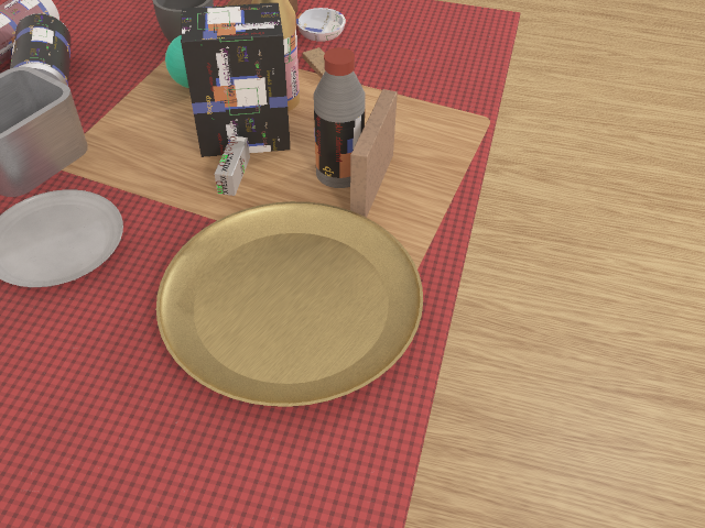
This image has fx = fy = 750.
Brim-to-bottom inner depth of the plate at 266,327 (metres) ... 0.015 m
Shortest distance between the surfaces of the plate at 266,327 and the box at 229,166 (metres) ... 0.044 m
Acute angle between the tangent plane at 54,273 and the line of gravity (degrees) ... 89°
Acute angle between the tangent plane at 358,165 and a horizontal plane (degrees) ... 90°
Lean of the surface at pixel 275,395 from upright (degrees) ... 67°
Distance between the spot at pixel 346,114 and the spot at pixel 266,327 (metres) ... 0.229 m
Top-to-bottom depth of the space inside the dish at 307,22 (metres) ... 0.011 m
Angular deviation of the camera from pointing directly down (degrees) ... 42°
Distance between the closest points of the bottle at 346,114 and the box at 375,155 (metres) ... 0.007 m
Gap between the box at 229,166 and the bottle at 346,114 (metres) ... 0.078 m
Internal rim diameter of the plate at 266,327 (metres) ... 0.241 m
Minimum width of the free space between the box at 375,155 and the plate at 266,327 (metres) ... 0.007 m
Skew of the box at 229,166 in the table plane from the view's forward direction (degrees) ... 8°
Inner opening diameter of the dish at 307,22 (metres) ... 0.061 m
